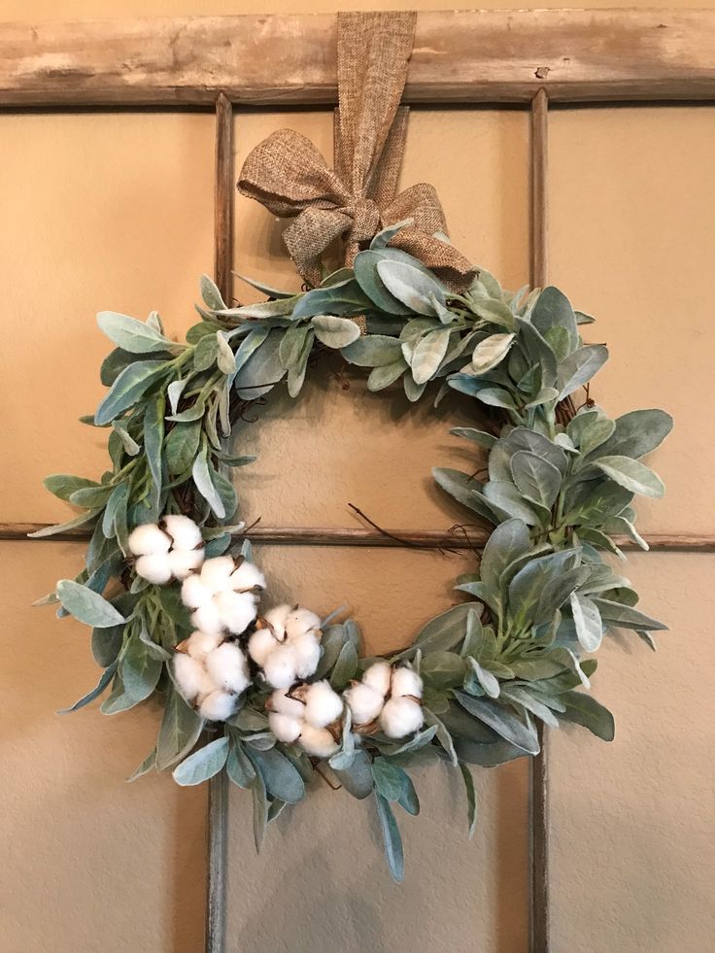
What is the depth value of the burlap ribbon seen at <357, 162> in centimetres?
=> 75
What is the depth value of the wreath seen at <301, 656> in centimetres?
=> 68
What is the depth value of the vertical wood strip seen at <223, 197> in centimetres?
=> 78
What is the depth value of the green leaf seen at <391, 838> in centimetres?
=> 72
